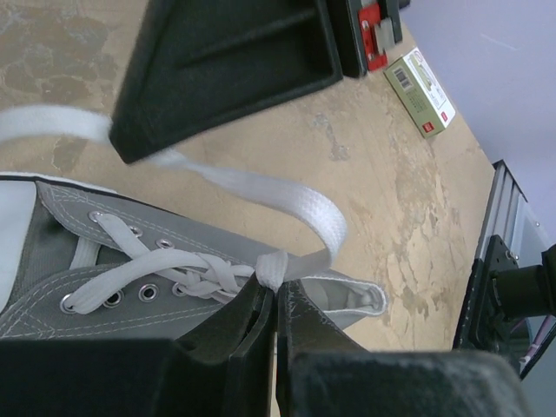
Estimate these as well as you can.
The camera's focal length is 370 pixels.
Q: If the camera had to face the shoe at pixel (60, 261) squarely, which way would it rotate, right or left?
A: left
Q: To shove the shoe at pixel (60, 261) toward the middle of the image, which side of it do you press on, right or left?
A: left
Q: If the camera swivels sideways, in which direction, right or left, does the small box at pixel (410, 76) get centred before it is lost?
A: right
